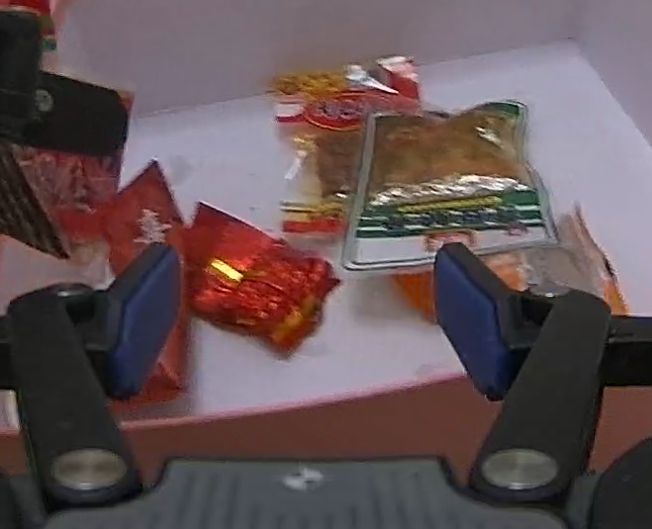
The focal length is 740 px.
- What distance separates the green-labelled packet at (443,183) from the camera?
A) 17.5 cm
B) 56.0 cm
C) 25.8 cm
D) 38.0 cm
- D
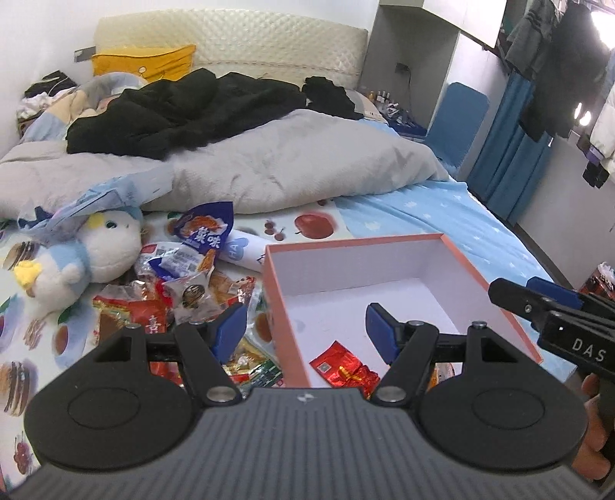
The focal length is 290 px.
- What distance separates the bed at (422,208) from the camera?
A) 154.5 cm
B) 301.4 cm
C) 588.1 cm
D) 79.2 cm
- D
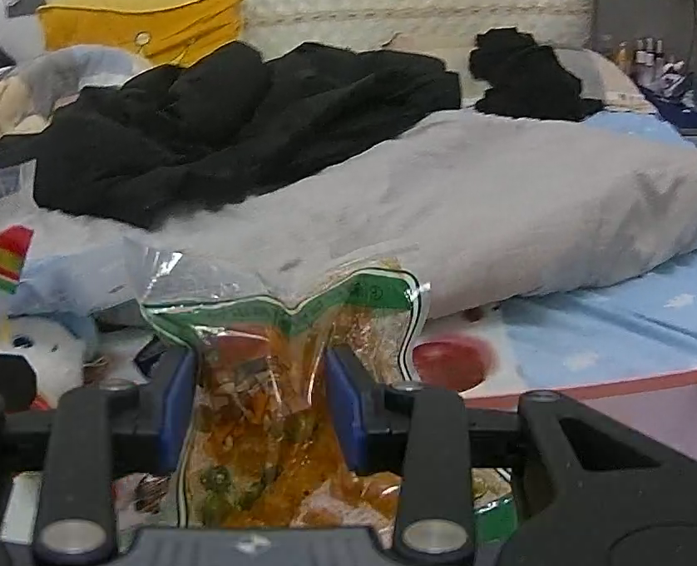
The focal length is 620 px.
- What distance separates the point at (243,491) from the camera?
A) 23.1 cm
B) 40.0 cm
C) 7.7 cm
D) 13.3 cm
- D
